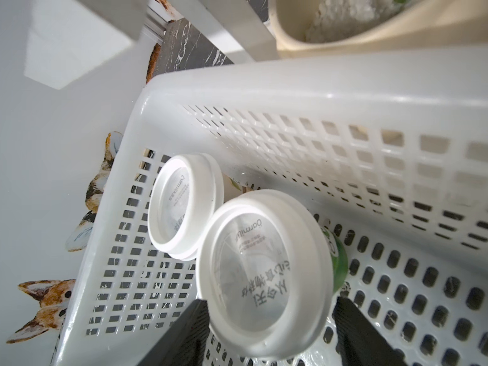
1. What's the depth to the yogurt cup located at x=286, y=305? Roughly is fine. Answer in a sentence.
The yogurt cup located at x=286, y=305 sits 0.09 metres from the camera.
2. At what distance from the camera does the basket located at x=427, y=159 appear? Roughly is fine. Answer in a sentence.
As far as I can tell, the basket located at x=427, y=159 is 0.06 metres from the camera.
3. Quick one: is the yogurt cup located at x=286, y=305 under 0.1 metres wide?
Yes.
